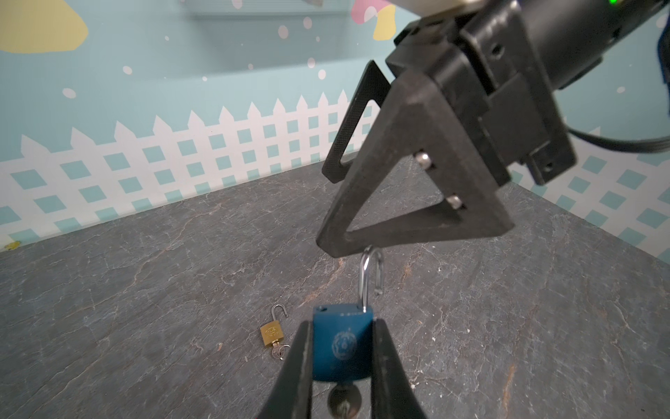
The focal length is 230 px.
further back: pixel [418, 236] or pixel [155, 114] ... Pixel [155, 114].
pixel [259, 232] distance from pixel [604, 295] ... 58.2 cm.
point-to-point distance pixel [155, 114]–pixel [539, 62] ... 57.3 cm.
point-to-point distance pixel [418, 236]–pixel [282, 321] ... 28.7 cm.
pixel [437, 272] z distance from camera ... 39.2 cm.
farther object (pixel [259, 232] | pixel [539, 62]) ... Pixel [259, 232].
